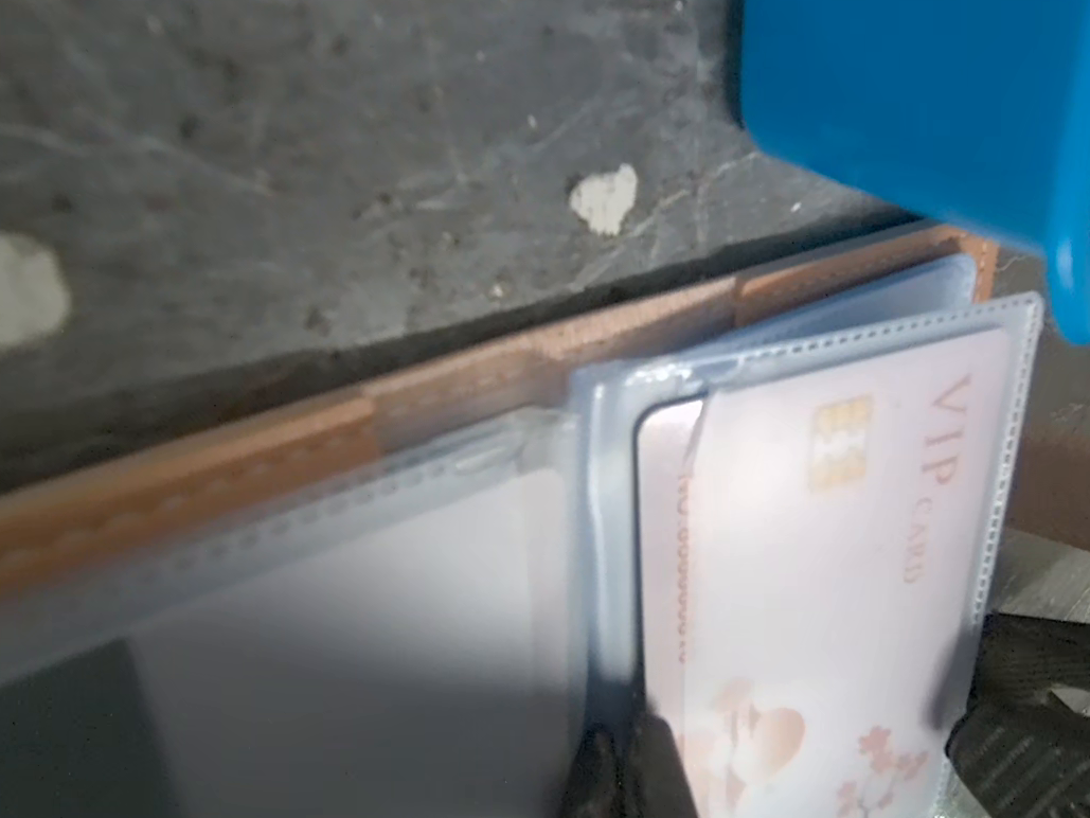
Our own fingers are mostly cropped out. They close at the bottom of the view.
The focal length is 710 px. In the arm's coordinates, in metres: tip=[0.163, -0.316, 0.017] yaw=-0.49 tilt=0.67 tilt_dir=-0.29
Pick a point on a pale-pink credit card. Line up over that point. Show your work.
Pale-pink credit card: pixel (815, 485)
Spot straight below the gripper: (605, 751)
Offset right in the picture: about 0.025 m
Offset up in the picture: about 0.036 m
Picture right, in the arm's axes = (cos(yaw), sin(yaw)) = (cos(-0.49), sin(-0.49)) = (0.882, -0.471)
Picture up, in the arm's axes = (-sin(yaw), cos(yaw)) = (0.471, 0.882)
Move = offset right * picture right + offset up * picture up = 0.025 * (0.882, -0.471) + 0.036 * (0.471, 0.882) = (0.039, 0.020) m
New position = tip + move = (0.163, -0.316) + (0.039, 0.020) = (0.202, -0.296) m
Distance to move = sqrt(0.039^2 + 0.020^2) = 0.044 m
Lined up already (within 0.02 m)? 0.044 >= 0.02, so no
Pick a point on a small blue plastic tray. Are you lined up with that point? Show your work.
Small blue plastic tray: pixel (992, 35)
Spot straight below the gripper: (605, 751)
Offset right in the picture: about 0.008 m
Offset up in the picture: about 0.083 m
Picture right, in the arm's axes = (cos(yaw), sin(yaw)) = (cos(-0.49), sin(-0.49)) = (0.882, -0.471)
Picture up, in the arm's axes = (-sin(yaw), cos(yaw)) = (0.471, 0.882)
Move = offset right * picture right + offset up * picture up = 0.008 * (0.882, -0.471) + 0.083 * (0.471, 0.882) = (0.046, 0.069) m
New position = tip + move = (0.163, -0.316) + (0.046, 0.069) = (0.209, -0.247) m
Distance to move = sqrt(0.046^2 + 0.069^2) = 0.083 m
Lined up (within 0.02 m)? 0.083 >= 0.02, so no
